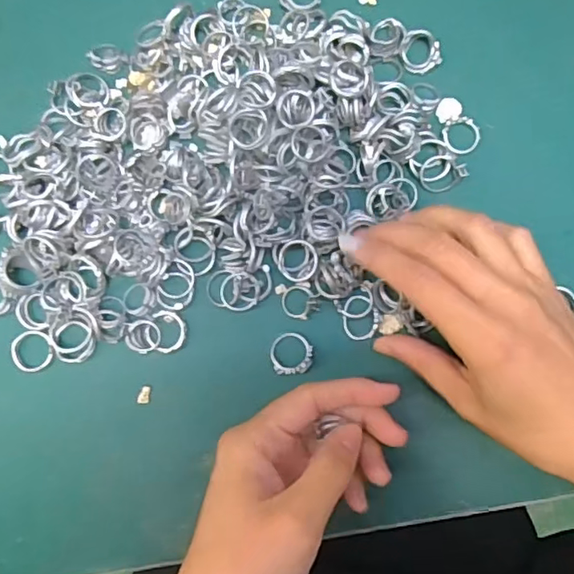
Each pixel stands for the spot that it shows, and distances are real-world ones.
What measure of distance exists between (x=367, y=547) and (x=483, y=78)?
0.332m

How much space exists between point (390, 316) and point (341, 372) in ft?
0.131

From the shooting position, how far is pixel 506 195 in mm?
308

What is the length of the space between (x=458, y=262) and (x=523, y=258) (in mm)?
38

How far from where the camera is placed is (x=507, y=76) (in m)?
0.314

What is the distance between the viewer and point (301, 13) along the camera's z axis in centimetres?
31.5

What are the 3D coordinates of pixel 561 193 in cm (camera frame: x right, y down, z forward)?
(14.6, -5.0, 30.5)

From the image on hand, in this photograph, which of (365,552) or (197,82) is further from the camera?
(365,552)

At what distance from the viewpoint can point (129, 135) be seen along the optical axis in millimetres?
304

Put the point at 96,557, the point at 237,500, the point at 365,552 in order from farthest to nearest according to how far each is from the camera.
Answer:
the point at 365,552, the point at 96,557, the point at 237,500

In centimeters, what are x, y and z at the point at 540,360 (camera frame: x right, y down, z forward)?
(10.3, 3.0, 23.3)

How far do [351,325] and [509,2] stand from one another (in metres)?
0.202

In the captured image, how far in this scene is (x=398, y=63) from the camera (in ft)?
1.029

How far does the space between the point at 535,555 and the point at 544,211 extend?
0.903ft

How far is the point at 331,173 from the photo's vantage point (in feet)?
0.988

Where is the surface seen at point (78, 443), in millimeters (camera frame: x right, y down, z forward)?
(-113, 85, 306)

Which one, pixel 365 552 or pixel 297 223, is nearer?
pixel 297 223

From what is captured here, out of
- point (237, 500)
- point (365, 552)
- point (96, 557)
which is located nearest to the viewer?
point (237, 500)

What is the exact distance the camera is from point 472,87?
31.2cm

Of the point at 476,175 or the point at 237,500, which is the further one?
the point at 476,175

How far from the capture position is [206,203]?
0.298 meters

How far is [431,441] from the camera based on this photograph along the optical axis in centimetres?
34.1

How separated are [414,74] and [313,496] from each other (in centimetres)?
22.6
